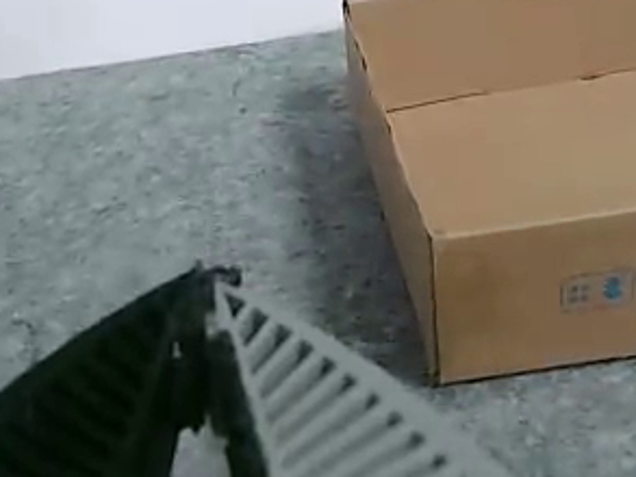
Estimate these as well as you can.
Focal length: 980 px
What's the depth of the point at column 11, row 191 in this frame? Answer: 15.1 in
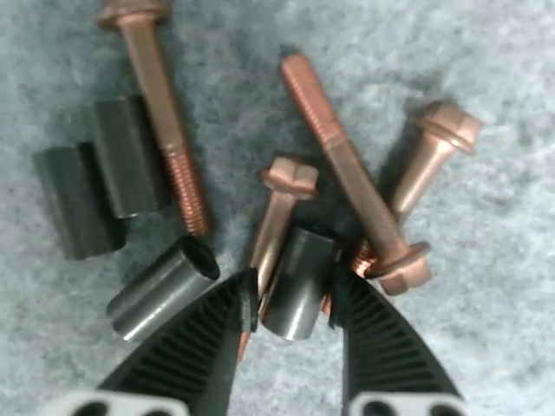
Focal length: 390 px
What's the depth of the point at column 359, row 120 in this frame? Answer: 4.7 in
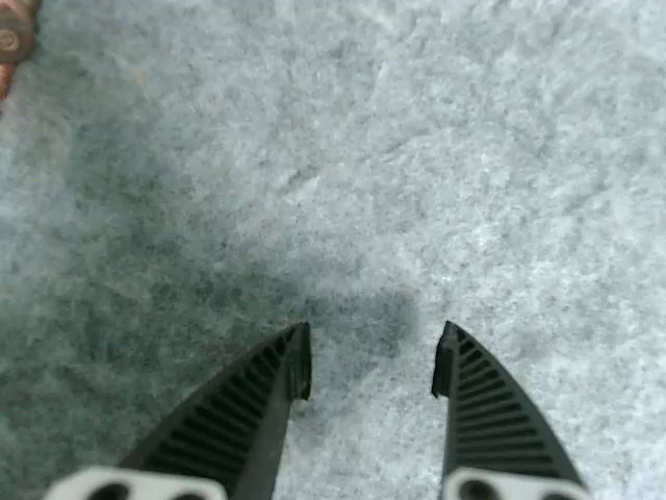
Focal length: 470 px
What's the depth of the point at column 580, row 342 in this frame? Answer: 5.4 in
